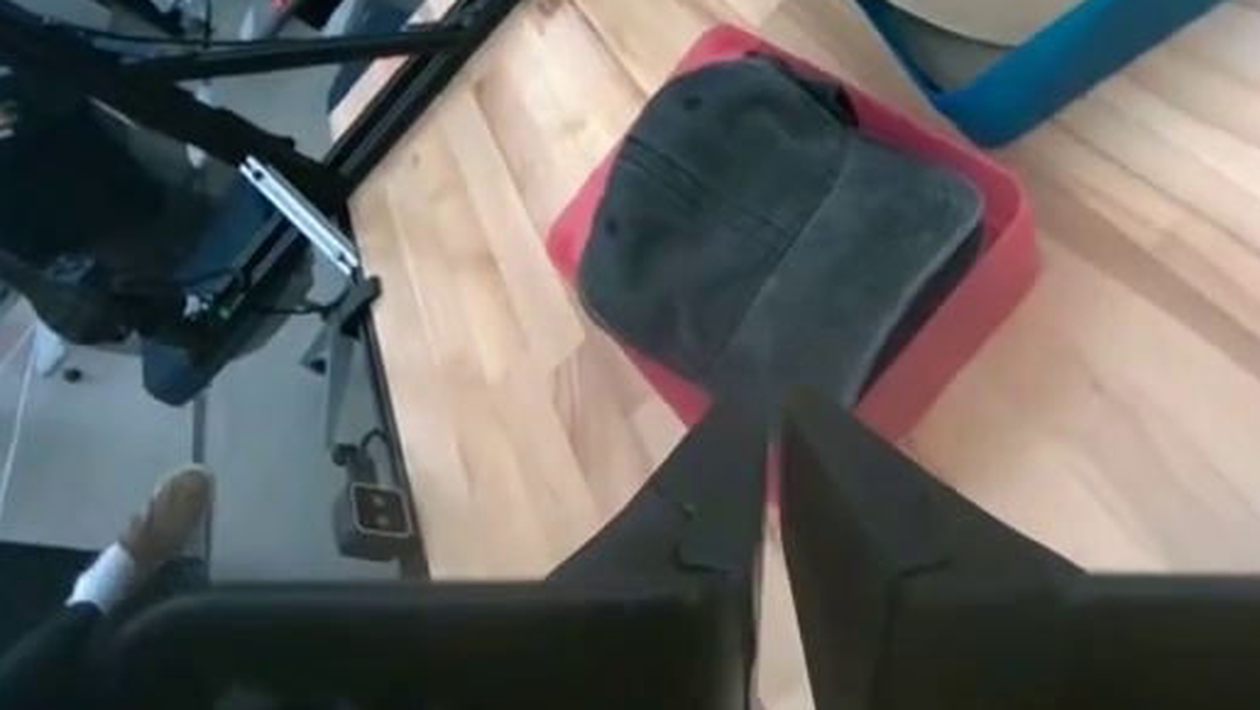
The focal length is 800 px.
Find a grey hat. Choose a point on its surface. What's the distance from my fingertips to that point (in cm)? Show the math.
Where the fingertips would meet: at (772, 418), depth: about 10.9 cm
Grey hat: at (776, 236), depth: about 36.7 cm
Forward = object depth - fingertip depth = 36.7 - 10.9 = 25.8 cm
Right of the fingertips: about 2.7 cm
Down from the fingertips: about -4.0 cm
Total distance = sqrt(forward^2 + right^2 + down^2) = sqrt(25.8^2 + 2.7^2 + (-4.0)^2) = 26.2 cm
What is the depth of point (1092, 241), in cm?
37.5
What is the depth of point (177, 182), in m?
1.869
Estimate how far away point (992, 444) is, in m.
0.368
